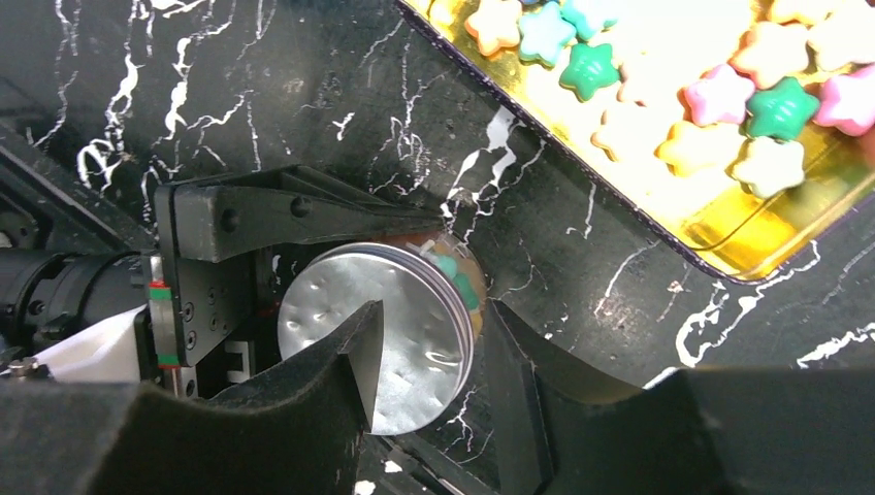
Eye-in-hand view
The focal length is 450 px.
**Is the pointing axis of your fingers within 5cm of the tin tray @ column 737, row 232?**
no

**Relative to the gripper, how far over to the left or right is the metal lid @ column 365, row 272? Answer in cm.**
2.6cm to the left

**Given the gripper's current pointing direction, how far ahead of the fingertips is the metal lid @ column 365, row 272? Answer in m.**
0.026m

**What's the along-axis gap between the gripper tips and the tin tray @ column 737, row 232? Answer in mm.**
48mm

